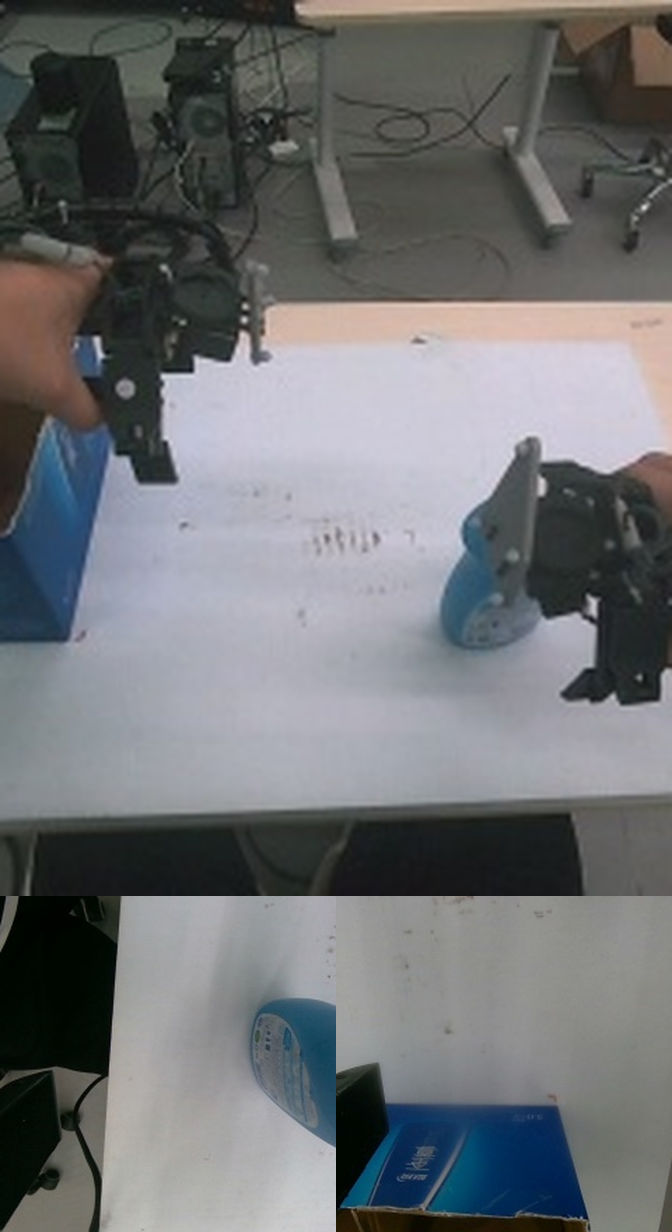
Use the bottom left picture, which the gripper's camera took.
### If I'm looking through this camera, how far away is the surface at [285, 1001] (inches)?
9.3 in.

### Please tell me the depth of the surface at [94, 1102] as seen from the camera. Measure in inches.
38.1 in.

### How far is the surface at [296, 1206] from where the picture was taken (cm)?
31.5 cm.

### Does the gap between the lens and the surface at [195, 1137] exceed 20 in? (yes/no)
No.

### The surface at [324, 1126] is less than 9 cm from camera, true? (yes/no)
No.

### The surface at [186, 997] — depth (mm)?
265 mm.

